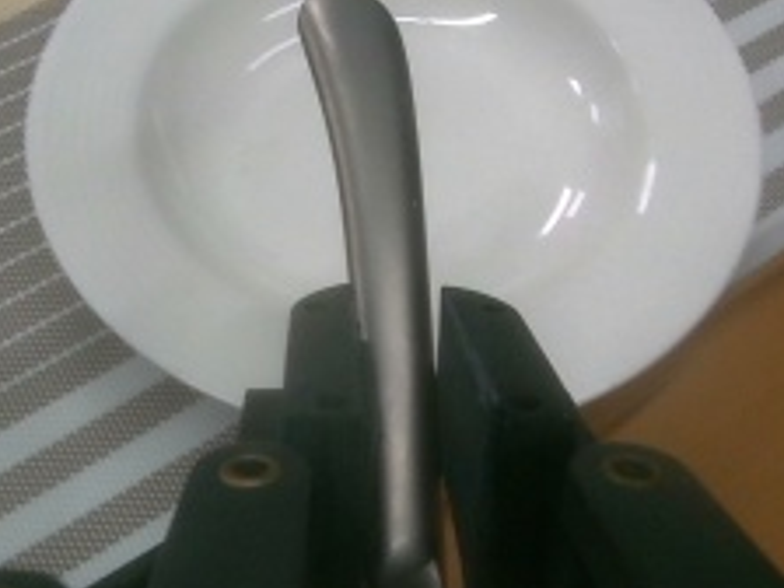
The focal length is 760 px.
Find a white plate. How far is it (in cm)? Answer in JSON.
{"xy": [579, 82], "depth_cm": 24.5}
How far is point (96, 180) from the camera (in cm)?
21.1
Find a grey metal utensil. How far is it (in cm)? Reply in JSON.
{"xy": [379, 250], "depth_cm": 10.0}
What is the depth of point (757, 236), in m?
0.236
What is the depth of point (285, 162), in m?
0.243
